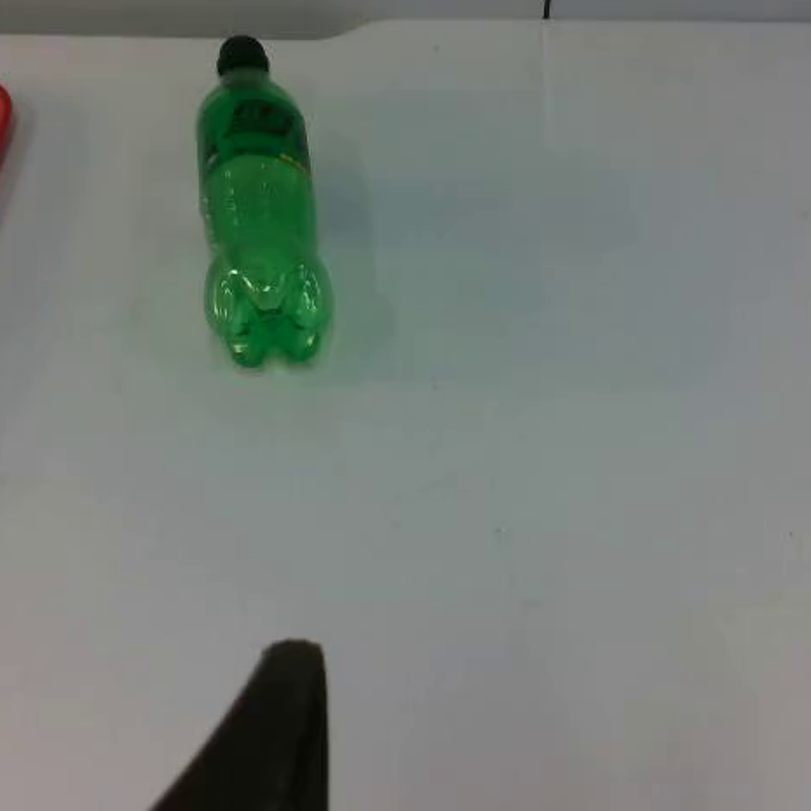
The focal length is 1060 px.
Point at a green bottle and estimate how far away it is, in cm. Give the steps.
Location: (265, 279)
Edge pixels: (200, 203), (312, 197)
Span in the image = sqrt((312 - 200)^2 + (203 - 197)^2) = 112 px
Actual span ≈ 5.7 cm
Depth = focal length * actual span / span in the image = 1060 * 5.7 / 112 = 53.9 cm
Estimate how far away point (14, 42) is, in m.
0.717
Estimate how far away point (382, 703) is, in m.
0.408
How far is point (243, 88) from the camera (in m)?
0.572
